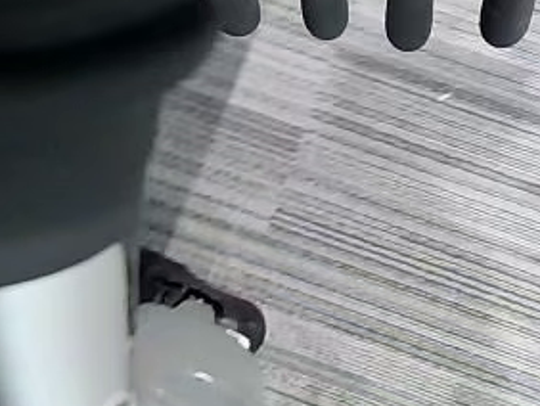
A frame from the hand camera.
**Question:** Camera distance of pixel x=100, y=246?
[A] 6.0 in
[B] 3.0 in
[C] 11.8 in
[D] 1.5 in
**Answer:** [B]

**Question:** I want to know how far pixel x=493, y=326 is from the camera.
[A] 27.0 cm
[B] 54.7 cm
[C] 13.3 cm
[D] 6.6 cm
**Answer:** [B]

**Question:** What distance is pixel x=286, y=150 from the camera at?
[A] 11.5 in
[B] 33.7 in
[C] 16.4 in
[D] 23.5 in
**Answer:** [D]

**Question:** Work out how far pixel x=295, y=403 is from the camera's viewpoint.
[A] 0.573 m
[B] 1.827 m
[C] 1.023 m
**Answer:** [A]

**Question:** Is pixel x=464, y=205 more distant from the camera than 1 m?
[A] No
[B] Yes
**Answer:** [A]

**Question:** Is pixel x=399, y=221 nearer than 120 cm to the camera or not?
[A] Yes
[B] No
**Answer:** [A]

